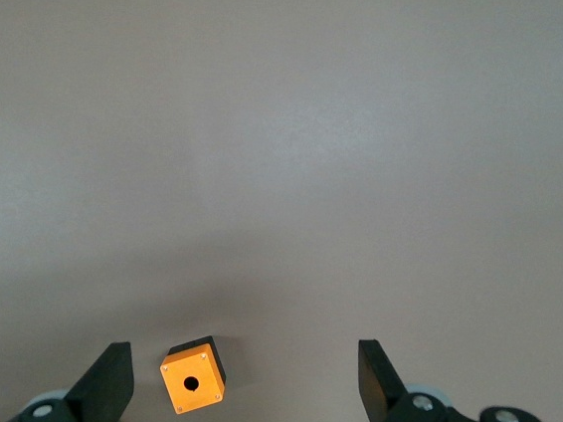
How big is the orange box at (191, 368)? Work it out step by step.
True size ≈ 9.4 cm
Opposite edges: (183, 344), (203, 406)
Size in the image = √((203 − 183)² + (406 − 344)²) = 65 px
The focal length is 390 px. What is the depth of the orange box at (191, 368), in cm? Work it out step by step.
Distance from the camera = focal length × true size ÷ size in the image = 390 × 9.4 ÷ 65 = 56.4 cm
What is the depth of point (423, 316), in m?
0.620
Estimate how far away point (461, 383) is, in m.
0.630
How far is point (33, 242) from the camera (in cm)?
60.1
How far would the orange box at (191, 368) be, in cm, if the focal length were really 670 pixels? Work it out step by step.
Distance from the camera = focal length × true size ÷ size in the image = 670 × 9.4 ÷ 65 = 96.9 cm
